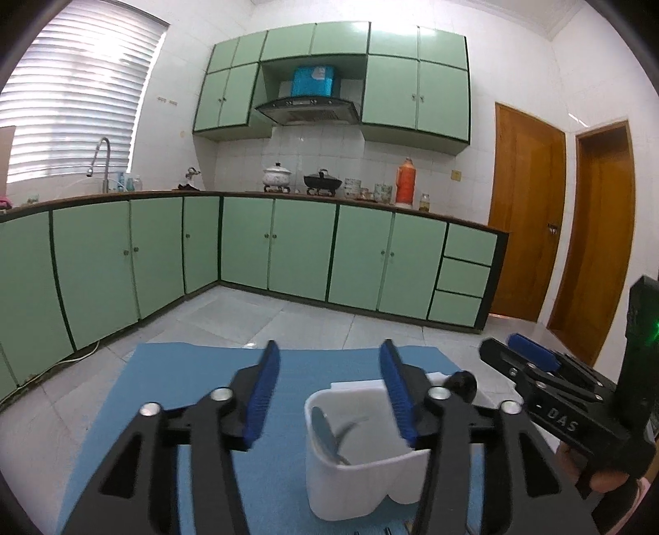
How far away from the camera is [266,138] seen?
206.7 centimetres

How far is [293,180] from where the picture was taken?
83.45 inches

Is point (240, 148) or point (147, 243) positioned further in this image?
point (240, 148)

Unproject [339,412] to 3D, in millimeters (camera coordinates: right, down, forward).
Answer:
(7, 99, 171)

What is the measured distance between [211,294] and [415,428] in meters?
1.95

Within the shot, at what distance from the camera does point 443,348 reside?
141.2 centimetres

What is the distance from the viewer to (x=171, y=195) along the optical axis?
49.08 inches

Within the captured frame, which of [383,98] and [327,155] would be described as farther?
[327,155]

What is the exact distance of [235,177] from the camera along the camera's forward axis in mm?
2234

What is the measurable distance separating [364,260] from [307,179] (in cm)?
74.7

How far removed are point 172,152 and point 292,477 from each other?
2322 mm

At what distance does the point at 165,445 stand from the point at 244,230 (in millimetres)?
1886

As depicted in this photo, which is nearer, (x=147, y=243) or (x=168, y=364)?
(x=168, y=364)

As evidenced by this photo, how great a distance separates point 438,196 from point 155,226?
2.07 metres

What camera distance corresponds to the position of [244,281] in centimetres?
192.2

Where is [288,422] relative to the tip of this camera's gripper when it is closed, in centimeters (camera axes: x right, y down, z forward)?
(-4.9, 13.4, 13.3)

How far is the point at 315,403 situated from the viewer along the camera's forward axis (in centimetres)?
16.5

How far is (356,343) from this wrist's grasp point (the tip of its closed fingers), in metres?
1.33

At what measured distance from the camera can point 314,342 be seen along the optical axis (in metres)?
1.38

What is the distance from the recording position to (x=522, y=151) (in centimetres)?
155.5

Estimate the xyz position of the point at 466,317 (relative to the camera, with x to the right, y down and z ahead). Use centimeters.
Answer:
(96.6, 26.3, 158.4)

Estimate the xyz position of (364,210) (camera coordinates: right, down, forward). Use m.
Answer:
(0.222, -0.449, 1.557)

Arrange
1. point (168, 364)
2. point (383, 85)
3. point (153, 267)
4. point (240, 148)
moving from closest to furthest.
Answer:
point (168, 364) < point (153, 267) < point (383, 85) < point (240, 148)

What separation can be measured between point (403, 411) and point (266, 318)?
5.112ft

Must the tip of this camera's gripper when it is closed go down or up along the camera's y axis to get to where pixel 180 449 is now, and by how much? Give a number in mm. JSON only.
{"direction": "down", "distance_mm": 145}

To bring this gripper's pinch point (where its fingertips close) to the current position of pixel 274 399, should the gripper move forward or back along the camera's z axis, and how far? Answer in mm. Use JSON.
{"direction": "forward", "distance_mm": 168}

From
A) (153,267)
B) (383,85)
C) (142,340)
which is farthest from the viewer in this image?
(383,85)
